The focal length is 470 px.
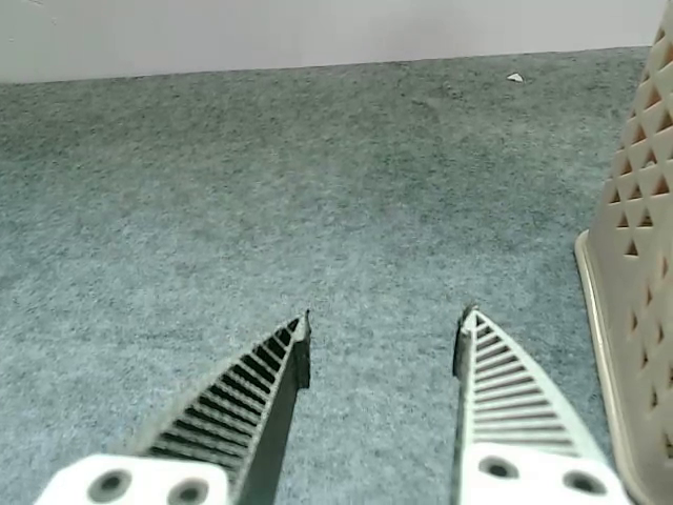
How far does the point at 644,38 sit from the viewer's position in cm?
38.1

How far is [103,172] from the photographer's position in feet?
1.15

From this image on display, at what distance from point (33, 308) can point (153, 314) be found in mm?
72

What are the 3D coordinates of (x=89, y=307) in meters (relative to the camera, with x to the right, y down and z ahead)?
(-0.135, 0.031, 0.261)

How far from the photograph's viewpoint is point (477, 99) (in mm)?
359

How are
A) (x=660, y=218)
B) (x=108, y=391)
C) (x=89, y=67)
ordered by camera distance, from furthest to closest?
(x=89, y=67) > (x=108, y=391) > (x=660, y=218)

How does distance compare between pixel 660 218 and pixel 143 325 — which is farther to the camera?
pixel 143 325

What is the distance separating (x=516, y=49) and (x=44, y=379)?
1.354ft

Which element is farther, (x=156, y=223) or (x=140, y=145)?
(x=140, y=145)

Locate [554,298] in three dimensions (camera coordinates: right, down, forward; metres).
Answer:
(0.106, 0.023, 0.231)

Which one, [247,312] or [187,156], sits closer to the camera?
[247,312]

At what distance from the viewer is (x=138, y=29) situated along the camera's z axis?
429 mm

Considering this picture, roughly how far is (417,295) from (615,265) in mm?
87

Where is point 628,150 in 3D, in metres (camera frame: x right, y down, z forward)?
(0.117, -0.040, 0.191)

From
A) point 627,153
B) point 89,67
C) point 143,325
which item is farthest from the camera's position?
point 89,67

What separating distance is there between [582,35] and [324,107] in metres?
0.22

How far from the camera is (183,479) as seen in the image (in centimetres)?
7.1

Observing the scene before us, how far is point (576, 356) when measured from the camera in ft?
0.69

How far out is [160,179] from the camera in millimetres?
336

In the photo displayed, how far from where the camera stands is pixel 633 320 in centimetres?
17.9

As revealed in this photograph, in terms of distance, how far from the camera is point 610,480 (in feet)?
0.23

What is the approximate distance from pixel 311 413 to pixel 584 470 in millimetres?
147

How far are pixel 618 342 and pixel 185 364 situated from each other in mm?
191
